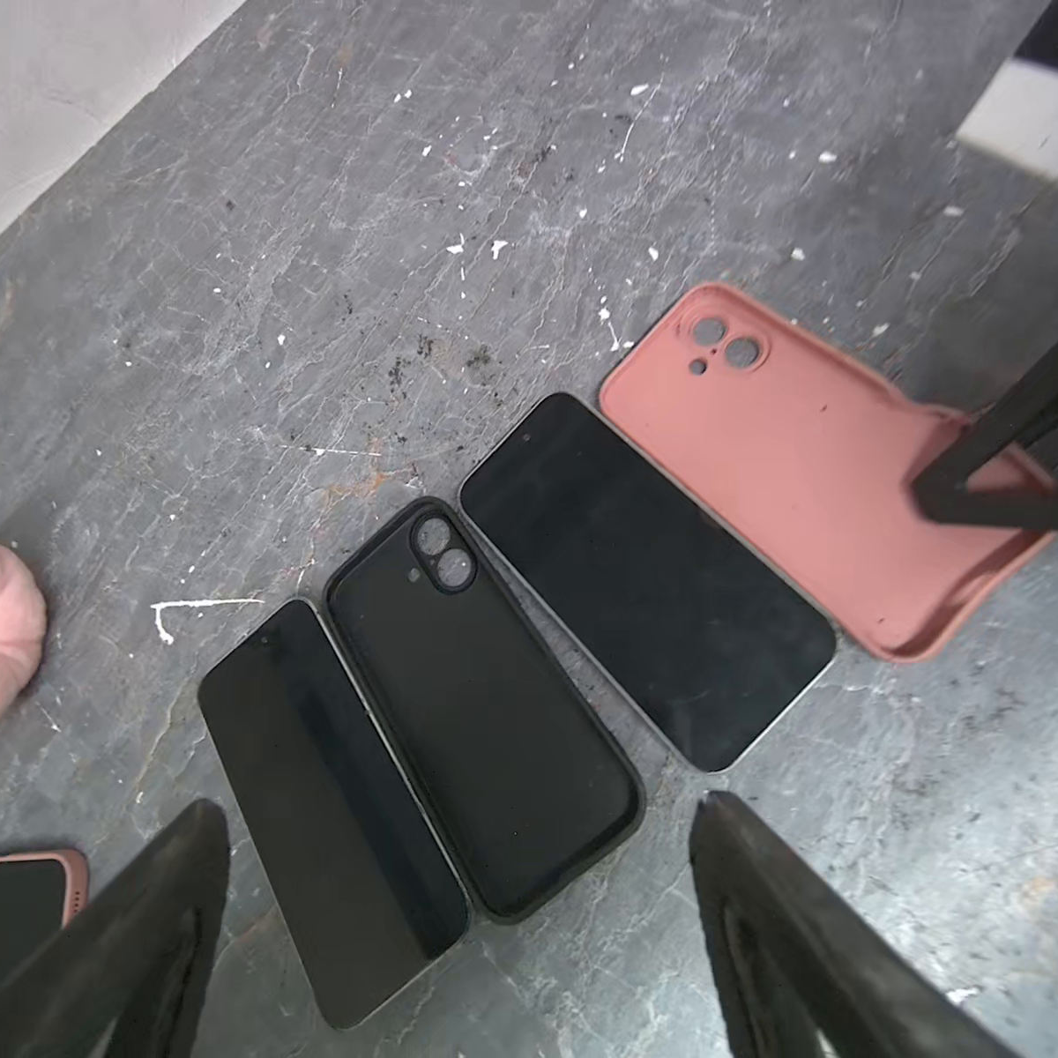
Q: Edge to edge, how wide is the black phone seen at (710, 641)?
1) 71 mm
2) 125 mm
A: 1) 71 mm
